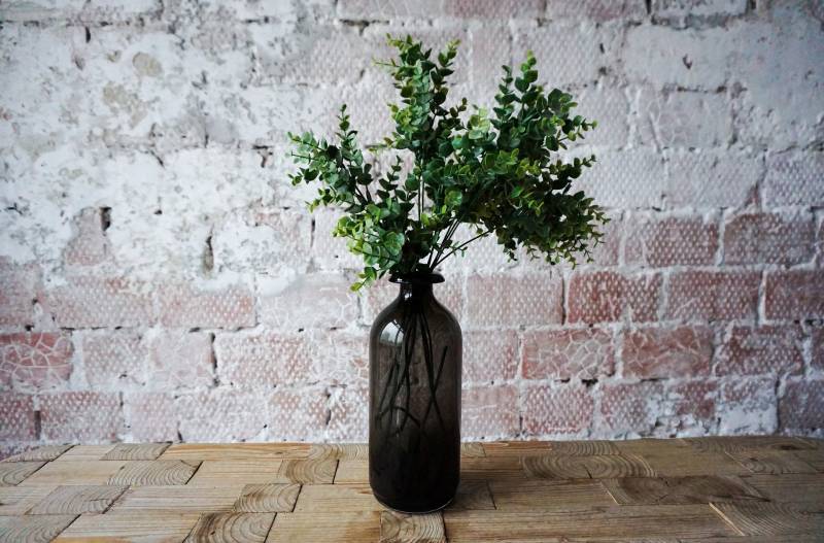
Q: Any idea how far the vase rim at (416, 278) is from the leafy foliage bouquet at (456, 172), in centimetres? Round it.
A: 15 cm
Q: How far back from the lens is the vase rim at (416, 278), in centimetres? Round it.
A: 91 cm
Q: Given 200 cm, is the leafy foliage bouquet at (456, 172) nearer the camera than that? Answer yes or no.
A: yes
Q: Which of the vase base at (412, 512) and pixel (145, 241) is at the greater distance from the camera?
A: pixel (145, 241)
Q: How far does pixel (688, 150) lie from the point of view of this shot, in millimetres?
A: 1227 mm
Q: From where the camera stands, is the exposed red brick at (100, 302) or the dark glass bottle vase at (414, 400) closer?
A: the dark glass bottle vase
